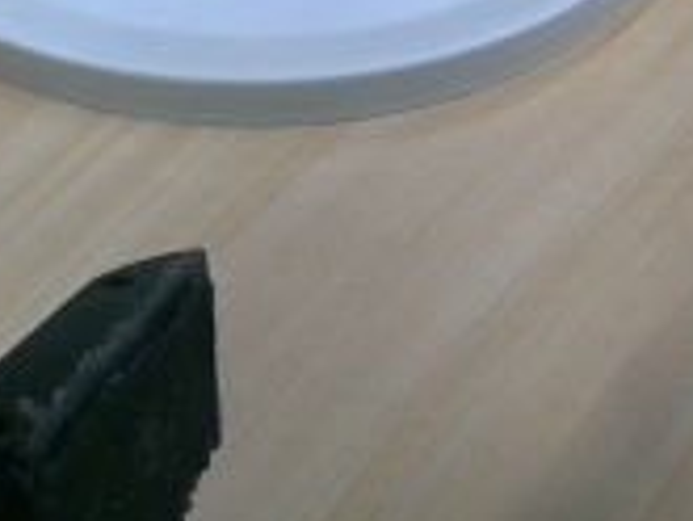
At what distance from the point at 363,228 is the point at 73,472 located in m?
0.10

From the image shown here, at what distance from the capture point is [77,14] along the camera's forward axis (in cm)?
17.5

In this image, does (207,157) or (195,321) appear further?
(207,157)

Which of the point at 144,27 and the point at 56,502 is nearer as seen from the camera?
the point at 56,502

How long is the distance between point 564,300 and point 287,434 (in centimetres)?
5.1

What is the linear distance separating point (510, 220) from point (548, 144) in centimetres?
1.9

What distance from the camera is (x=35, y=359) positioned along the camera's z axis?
0.08 metres

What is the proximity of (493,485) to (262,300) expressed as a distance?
0.05 metres

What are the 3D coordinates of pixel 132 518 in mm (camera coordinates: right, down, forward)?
(-17, 21, 79)

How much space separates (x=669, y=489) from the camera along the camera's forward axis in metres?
0.14

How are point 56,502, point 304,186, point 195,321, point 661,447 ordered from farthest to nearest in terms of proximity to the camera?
point 304,186, point 661,447, point 195,321, point 56,502

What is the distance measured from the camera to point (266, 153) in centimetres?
17.1

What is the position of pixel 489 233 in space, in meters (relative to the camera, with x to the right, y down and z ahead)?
(0.026, -0.005, 0.162)

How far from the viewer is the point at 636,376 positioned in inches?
5.80

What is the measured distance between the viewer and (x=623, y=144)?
0.17 m

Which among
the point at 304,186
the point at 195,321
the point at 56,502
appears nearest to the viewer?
the point at 56,502

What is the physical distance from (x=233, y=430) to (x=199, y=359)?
58 mm

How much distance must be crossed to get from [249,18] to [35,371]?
0.371 ft

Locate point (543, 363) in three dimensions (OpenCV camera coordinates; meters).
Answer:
(0.033, 0.017, 0.149)

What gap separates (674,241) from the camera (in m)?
0.16

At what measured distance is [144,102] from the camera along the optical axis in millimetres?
172

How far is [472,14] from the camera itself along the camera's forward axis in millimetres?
173
